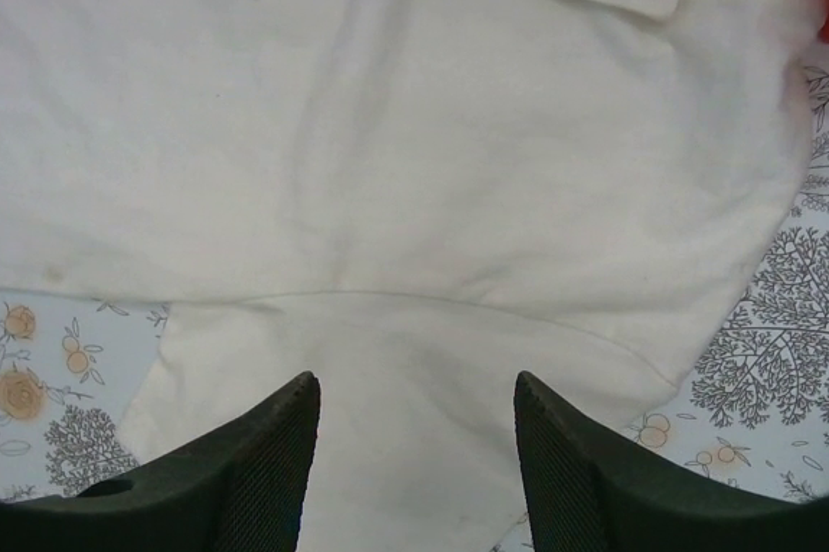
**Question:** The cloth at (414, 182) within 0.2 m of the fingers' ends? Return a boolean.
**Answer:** true

